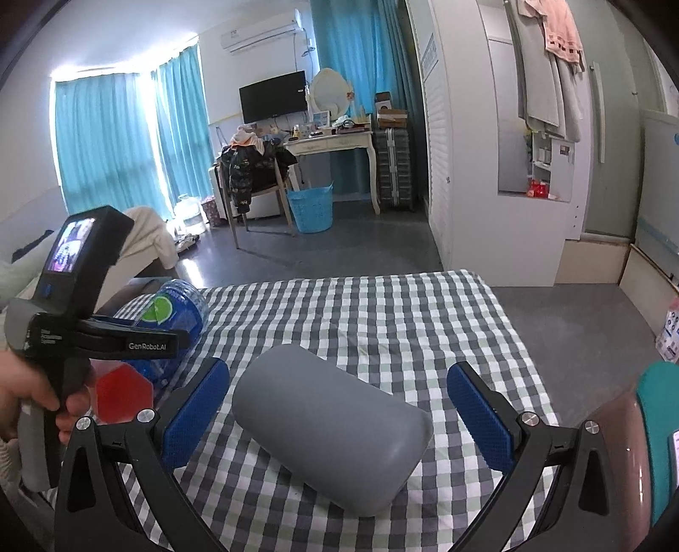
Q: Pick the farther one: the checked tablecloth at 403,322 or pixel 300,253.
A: Pixel 300,253.
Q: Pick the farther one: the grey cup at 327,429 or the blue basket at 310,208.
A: The blue basket.
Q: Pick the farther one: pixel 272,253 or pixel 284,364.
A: Pixel 272,253.
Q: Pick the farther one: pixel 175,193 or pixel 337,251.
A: Pixel 175,193.
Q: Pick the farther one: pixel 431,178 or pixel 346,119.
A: Pixel 346,119.
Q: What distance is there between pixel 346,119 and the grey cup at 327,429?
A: 2.36 metres.
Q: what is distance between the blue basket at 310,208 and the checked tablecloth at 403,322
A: 1.74 metres.
